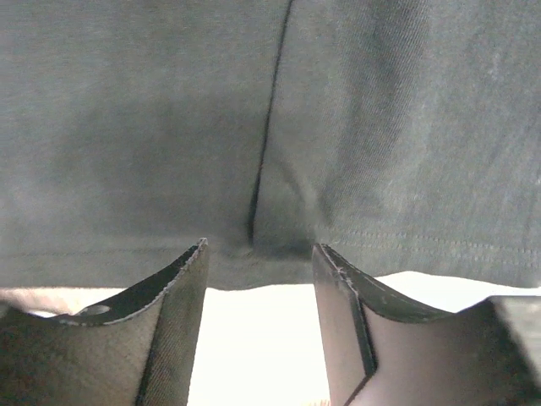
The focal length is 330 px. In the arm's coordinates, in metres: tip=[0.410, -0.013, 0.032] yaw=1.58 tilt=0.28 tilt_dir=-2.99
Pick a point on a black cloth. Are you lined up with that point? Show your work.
Black cloth: at (370, 128)
Where the gripper would land: (265, 225)
Gap right in the picture ≈ 0.042 m
Gap up in the picture ≈ 0.050 m
Picture right, in the arm's axes = (cos(yaw), sin(yaw)) = (cos(1.58), sin(1.58)) = (-0.009, 1.000)
Picture up, in the arm's axes = (-sin(yaw), cos(yaw)) = (-1.000, -0.009)
Move = gap right × picture right + gap up × picture up = 0.042 × (-0.009, 1.000) + 0.050 × (-1.000, -0.009) = (-0.050, 0.042) m
Target = tip + move = (0.410, -0.013) + (-0.050, 0.042) = (0.360, 0.029) m
Distance to move = √((-0.050)² + 0.042²) = 0.065 m
Lined up (within 0.02 m)? 0.065 ≥ 0.02, so no
